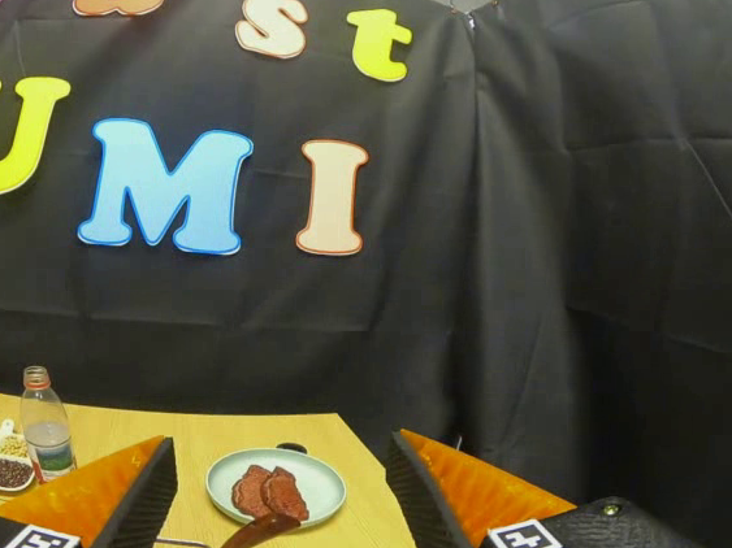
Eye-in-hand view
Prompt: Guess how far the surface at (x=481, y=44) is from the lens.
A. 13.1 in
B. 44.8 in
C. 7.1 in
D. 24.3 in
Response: B

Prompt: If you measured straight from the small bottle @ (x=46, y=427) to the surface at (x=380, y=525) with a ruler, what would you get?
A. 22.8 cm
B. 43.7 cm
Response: B

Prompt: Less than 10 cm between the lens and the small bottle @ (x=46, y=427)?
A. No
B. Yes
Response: A

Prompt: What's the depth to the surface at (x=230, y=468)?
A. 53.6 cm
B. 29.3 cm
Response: A

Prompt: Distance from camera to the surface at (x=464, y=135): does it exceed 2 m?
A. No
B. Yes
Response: A

